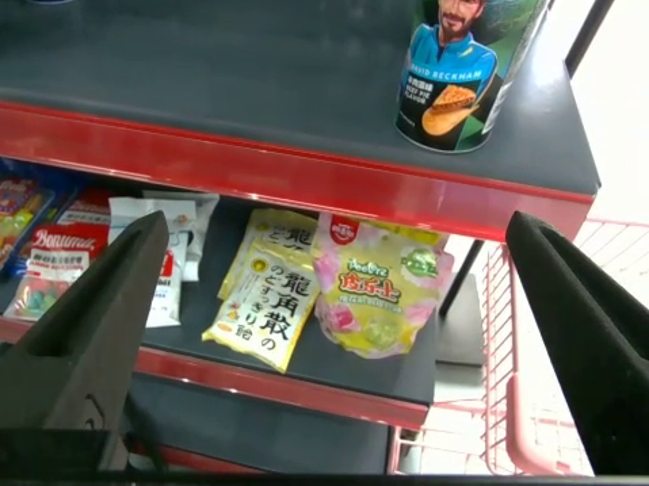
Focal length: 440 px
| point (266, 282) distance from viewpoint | 696 mm |
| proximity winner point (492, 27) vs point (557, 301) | point (557, 301) |
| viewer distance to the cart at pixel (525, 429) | 399 mm |
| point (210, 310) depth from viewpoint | 687 mm |
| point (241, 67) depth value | 359 mm |
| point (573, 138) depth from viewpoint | 317 mm |
